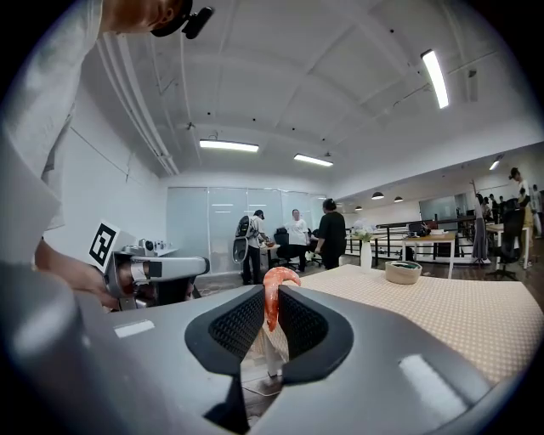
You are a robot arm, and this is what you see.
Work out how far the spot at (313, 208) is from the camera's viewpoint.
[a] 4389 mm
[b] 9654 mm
a
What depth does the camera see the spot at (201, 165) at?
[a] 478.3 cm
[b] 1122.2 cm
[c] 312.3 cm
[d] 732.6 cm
c
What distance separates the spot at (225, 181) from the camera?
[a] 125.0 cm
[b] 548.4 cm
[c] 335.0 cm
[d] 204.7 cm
c
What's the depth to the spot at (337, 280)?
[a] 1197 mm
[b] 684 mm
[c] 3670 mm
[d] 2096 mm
b
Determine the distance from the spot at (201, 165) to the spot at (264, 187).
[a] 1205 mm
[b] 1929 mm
b
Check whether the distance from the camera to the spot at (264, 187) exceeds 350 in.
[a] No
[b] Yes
a
